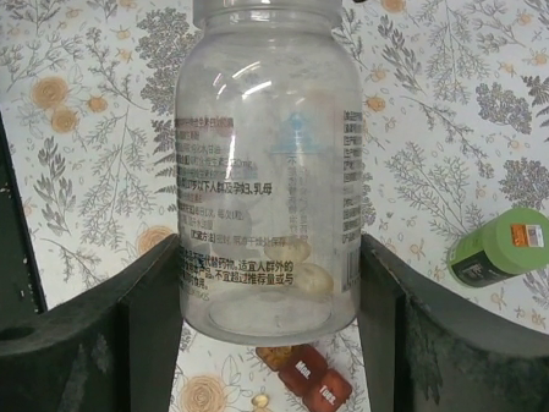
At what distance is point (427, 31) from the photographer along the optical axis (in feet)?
1.831

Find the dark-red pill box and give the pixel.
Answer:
[305,371]

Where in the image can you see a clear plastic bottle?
(268,144)

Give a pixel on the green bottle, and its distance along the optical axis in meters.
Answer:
(503, 246), 0.371 meters

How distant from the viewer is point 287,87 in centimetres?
10.9

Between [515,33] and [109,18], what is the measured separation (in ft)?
1.583

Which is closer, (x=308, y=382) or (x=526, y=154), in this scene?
(x=308, y=382)

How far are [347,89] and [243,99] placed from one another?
0.089 feet

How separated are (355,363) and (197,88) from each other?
0.383 metres

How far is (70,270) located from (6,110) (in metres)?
0.197

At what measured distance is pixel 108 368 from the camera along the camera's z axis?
3.14 inches

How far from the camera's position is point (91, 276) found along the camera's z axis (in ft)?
1.504

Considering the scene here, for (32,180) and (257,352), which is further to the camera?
(32,180)

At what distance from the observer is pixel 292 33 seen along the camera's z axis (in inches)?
4.39

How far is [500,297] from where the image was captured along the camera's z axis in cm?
46.5

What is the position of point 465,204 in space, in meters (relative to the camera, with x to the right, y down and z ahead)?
(0.196, -0.002, 0.492)

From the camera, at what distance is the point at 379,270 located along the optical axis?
0.113 metres

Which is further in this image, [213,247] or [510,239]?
[510,239]

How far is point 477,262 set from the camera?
0.411 meters

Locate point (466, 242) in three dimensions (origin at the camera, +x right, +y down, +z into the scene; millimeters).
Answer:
(173, 33, 434)
